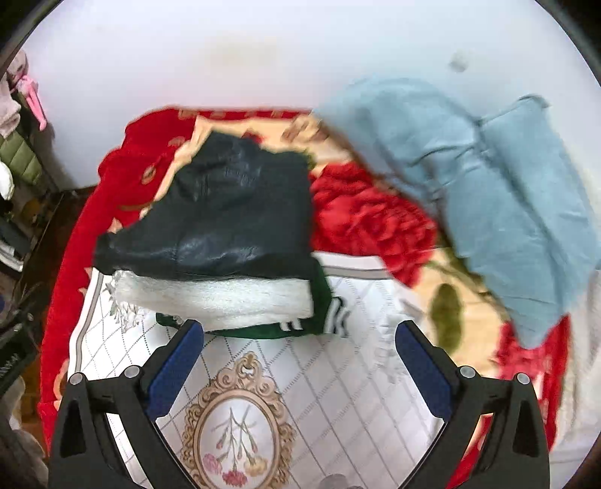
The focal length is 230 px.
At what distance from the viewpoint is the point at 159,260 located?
0.30 meters

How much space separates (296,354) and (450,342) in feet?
1.17

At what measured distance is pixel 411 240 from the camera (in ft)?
1.73

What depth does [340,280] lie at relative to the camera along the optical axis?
0.47 m

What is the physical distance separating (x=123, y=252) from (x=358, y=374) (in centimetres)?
46.6

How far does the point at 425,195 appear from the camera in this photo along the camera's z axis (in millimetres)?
542

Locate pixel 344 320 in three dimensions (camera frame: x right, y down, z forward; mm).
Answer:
(95, 129, 443)

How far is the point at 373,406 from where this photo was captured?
0.38 metres

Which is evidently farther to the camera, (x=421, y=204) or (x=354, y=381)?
(x=421, y=204)

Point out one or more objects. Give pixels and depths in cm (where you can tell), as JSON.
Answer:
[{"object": "light blue garment", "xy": [499, 196]}, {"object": "black leather garment", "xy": [225, 222]}, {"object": "white quilted mat", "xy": [338, 380], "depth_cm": 39.7}, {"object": "red rose blanket", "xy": [375, 222], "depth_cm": 52.6}]

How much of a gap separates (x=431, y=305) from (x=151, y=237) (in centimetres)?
57.4

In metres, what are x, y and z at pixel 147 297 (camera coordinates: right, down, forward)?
(-0.235, 0.068, 0.313)

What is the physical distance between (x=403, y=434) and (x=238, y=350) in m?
0.39

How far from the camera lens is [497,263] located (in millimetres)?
427

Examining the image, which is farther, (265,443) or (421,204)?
(421,204)

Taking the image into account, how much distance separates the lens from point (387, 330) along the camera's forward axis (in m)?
0.44

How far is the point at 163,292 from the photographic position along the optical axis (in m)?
0.32
